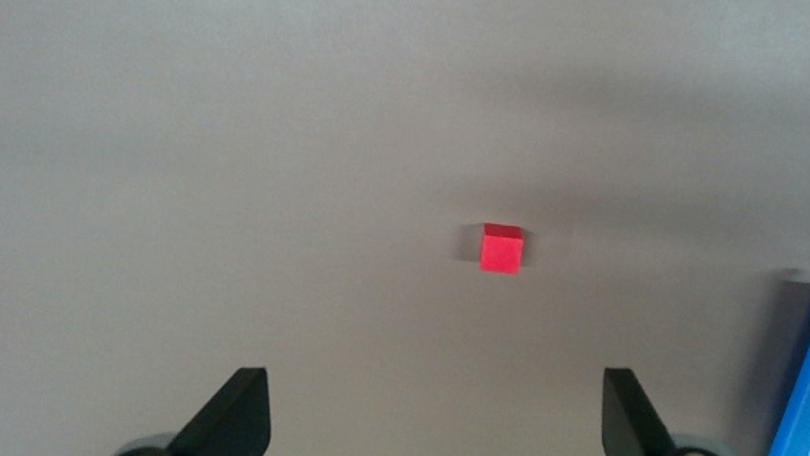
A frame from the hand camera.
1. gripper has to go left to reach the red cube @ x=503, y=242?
no
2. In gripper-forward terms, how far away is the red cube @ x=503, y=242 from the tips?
It's 35.1 centimetres.
